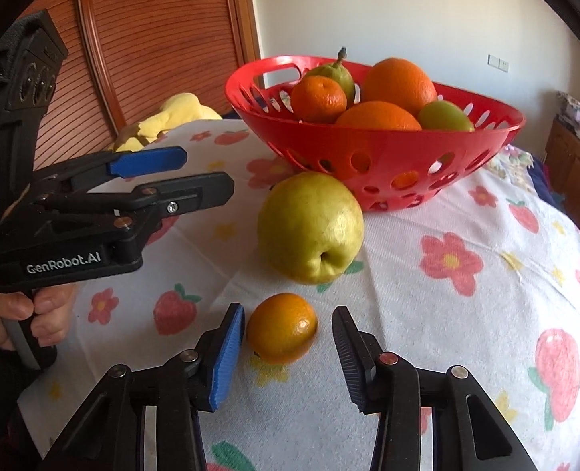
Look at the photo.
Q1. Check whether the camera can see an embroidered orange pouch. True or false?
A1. false

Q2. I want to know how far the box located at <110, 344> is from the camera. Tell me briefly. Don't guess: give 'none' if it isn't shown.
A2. none

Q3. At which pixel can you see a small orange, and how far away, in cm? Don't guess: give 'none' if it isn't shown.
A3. <282, 327>, 10.4 cm

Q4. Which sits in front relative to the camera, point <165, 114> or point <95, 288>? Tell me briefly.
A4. Looking at point <165, 114> and point <95, 288>, the camera sits closer to point <95, 288>.

